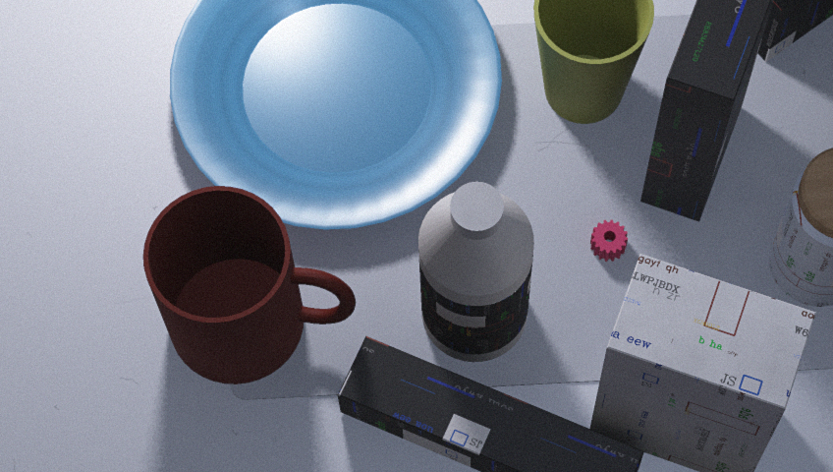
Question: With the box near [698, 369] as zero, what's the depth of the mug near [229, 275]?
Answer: 0.20 metres

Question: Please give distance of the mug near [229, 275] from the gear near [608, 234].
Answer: 0.24 metres

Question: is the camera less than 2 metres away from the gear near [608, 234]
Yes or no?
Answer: Yes

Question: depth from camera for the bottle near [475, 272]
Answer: 1.14 metres

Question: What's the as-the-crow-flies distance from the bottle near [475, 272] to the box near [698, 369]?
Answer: 0.14 metres

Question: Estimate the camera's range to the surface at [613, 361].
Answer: 1.10 metres

